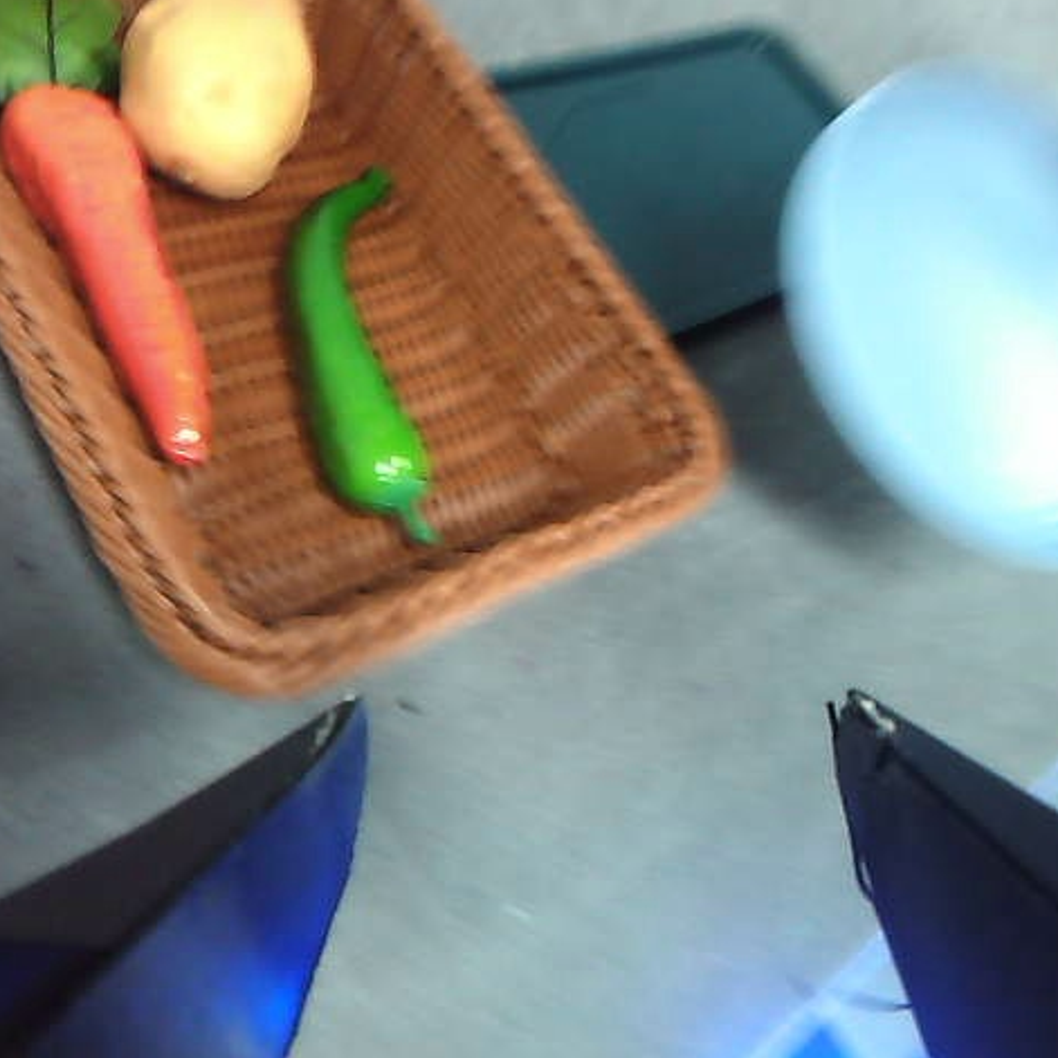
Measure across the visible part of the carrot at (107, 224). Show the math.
True size ≈ 12.8 cm
Edge pixels: (38, 86), (210, 430)
Size in pixels = √((210 − 38)² + (430 − 86)²) = 385 px
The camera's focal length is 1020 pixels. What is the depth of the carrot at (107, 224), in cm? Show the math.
Distance from the camera = focal length × true size ÷ size in pixels = 1020 × 12.8 ÷ 385 = 33.9 cm
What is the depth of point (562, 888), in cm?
32.4
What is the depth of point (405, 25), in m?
0.402
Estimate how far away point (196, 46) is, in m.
0.344
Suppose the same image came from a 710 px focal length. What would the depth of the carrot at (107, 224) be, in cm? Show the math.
Distance from the camera = focal length × true size ÷ size in pixels = 710 × 12.8 ÷ 385 = 23.6 cm
